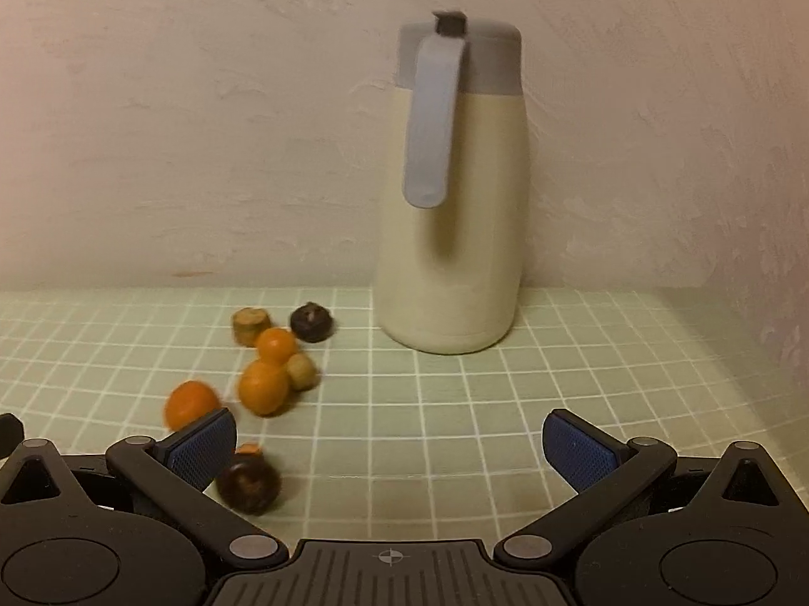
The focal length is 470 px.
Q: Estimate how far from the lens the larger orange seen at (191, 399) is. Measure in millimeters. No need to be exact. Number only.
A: 290
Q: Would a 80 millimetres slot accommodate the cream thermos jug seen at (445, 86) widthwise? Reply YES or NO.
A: NO
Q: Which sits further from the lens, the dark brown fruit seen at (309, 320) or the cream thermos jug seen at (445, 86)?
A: dark brown fruit
